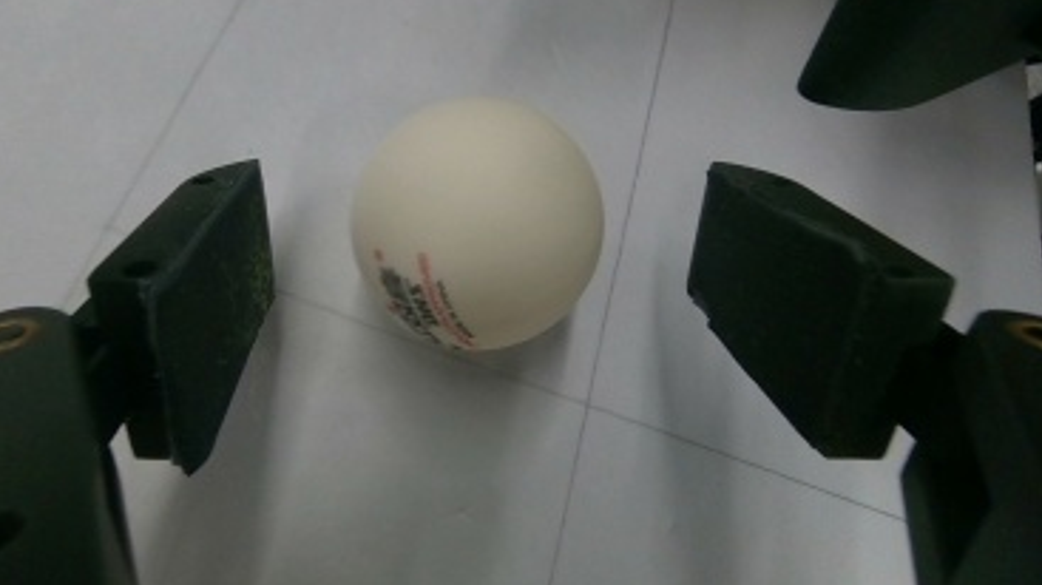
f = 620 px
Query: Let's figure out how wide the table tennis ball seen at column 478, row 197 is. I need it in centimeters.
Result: 3.7 centimeters
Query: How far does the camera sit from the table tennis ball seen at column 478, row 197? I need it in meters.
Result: 0.084 meters
